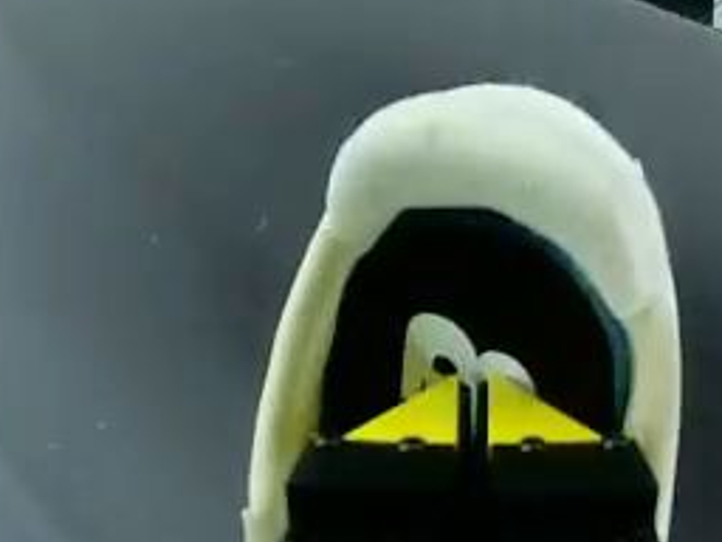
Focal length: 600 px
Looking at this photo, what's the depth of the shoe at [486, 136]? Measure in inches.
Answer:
3.7 in
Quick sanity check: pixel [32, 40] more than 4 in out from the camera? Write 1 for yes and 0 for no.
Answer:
1
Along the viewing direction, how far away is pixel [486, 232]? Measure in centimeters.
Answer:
10.1 cm
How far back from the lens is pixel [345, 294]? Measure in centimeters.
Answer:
11.7 cm
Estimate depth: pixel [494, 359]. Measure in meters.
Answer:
0.111 m
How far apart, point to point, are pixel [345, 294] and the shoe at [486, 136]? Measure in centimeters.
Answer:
4.2 cm
